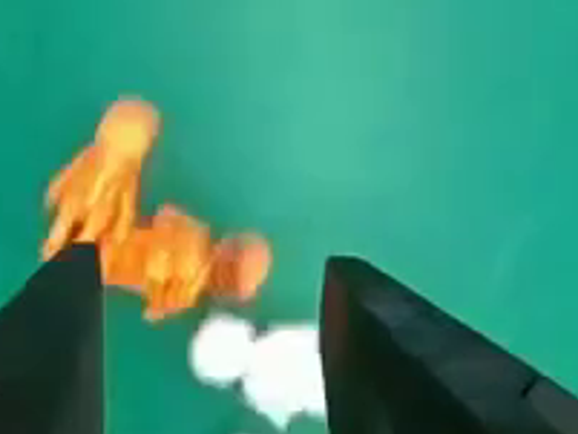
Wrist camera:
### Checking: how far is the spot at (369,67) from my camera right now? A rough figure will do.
Roughly 0.22 metres

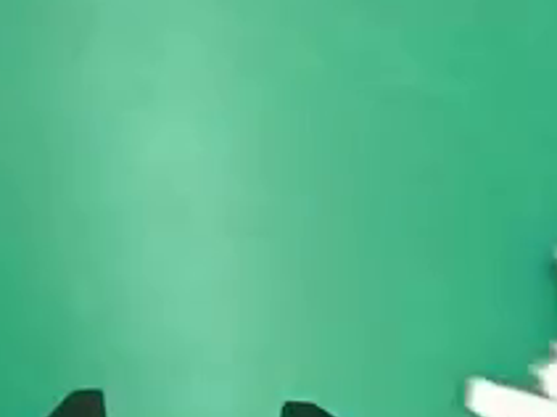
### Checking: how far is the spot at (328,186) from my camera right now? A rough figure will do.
Roughly 0.30 metres

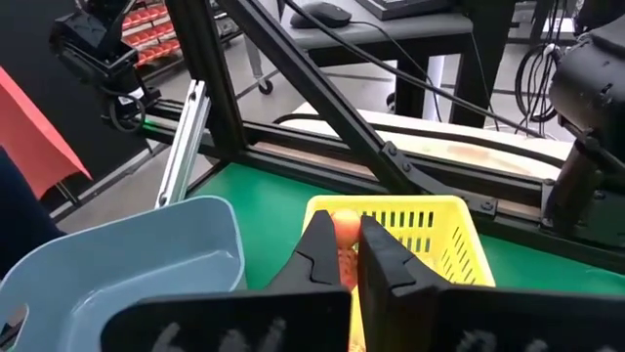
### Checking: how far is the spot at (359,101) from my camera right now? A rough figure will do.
Roughly 2.13 metres

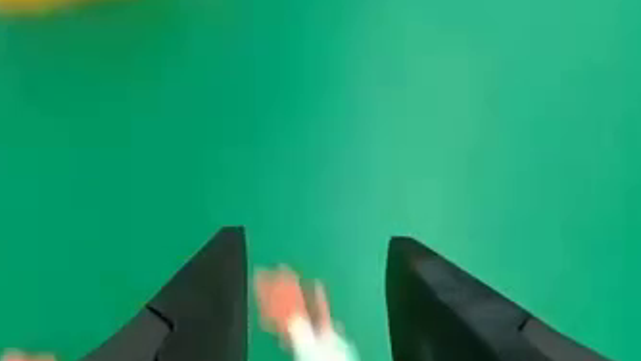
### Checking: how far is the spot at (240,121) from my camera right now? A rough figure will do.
Roughly 0.34 metres

